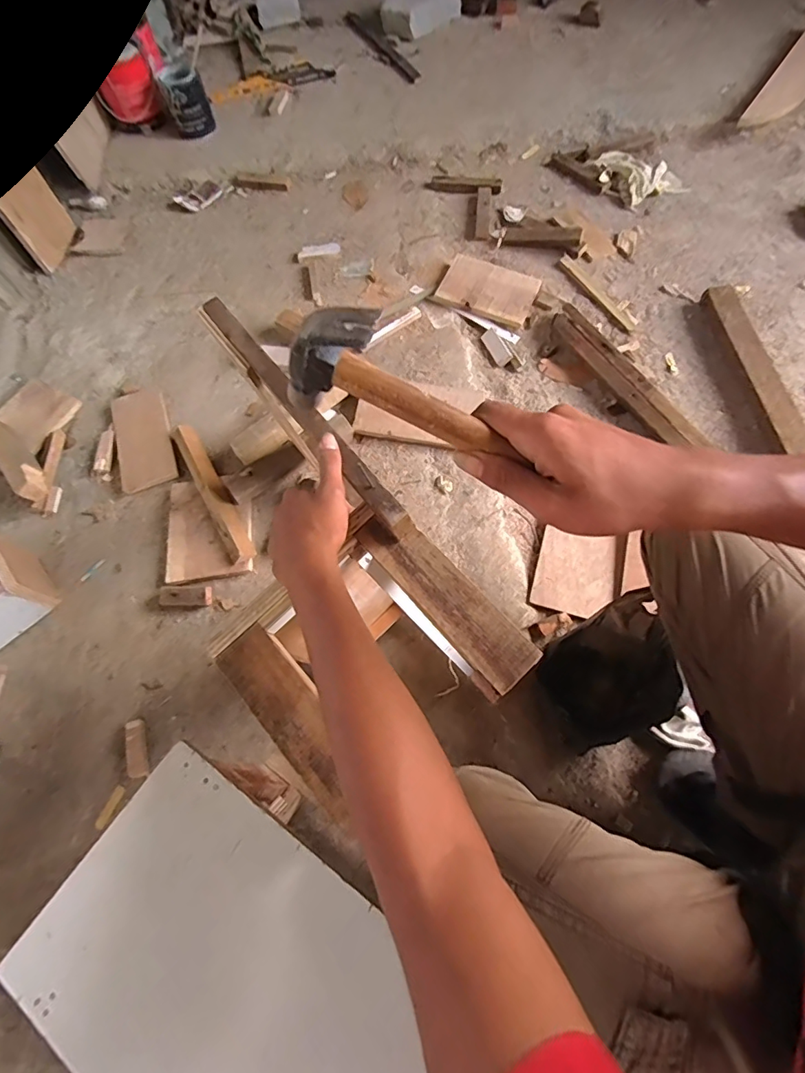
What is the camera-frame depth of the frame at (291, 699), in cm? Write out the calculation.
Edges: (271, 739), (468, 581)
True size parallel to the image plane ≈ 22.7 cm
Apparent size = √((468 − 271)² + (739 − 581)²) = 253 px
Focal length ≈ 500 px
Depth = focal length × true size / apparent size = 500 × 22.7 / 253 = 44.9 cm
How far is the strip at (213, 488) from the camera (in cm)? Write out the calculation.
Edges: (187, 425), (251, 560)
True size parallel to the image plane ≈ 27.1 cm
Apparent size = √((251 − 187)² + (560 − 425)²) = 149 px
Depth = focal length × true size / apparent size = 500 × 27.1 / 149 = 90.9 cm
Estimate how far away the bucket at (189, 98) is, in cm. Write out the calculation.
Edges: (170, 60), (202, 139)
True size parallel to the image plane ≈ 22.0 cm
Apparent size = √((202 − 170)² + (139 − 60)²) = 85 px
Depth = focal length × true size / apparent size = 500 × 22.0 / 85 = 129.4 cm
